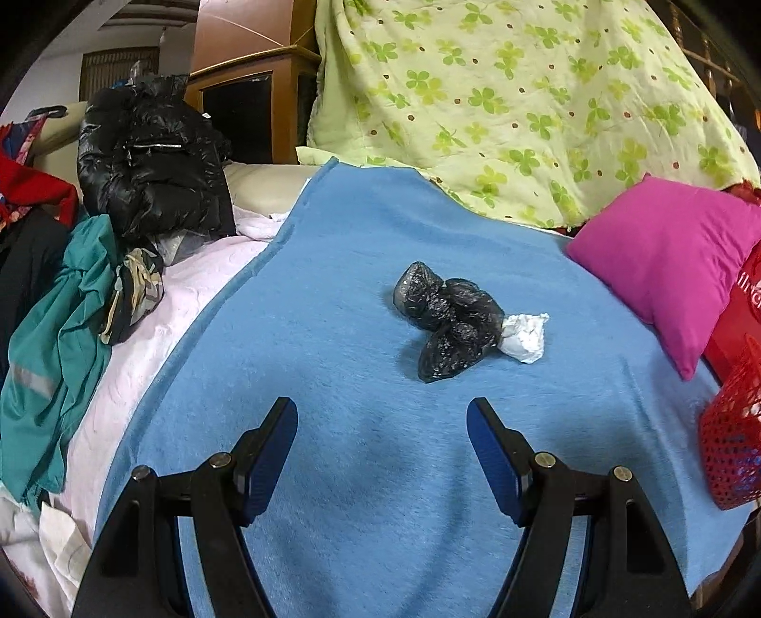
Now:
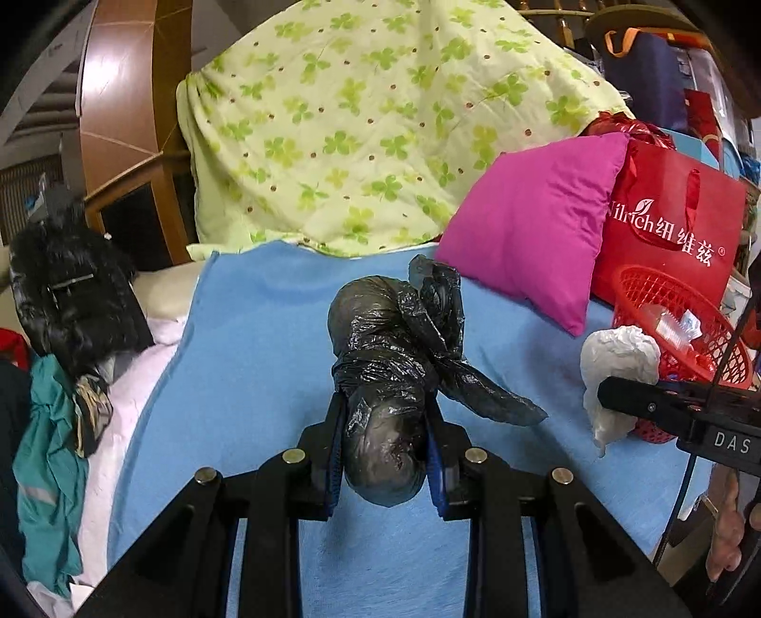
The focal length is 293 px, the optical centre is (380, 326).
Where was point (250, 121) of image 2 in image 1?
[397, 47]
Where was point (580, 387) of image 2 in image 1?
[685, 429]
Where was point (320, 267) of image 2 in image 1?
[450, 212]
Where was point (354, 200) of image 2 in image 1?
[489, 160]
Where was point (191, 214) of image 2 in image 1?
[305, 119]
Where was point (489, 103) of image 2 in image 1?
[647, 121]
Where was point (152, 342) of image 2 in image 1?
[234, 233]
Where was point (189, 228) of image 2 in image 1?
[300, 132]
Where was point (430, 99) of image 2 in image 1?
[587, 93]
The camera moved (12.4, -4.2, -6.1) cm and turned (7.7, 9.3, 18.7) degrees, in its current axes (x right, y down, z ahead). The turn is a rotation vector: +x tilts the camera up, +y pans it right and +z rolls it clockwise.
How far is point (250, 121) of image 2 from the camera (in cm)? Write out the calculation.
Match in image 1: (397, 47)
Lens distortion: too large to triangulate
Depth ≈ 74.0 cm
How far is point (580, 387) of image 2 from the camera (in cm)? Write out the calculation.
Match in image 1: (685, 429)
Lens distortion: too large to triangulate
Depth ≈ 30.1 cm
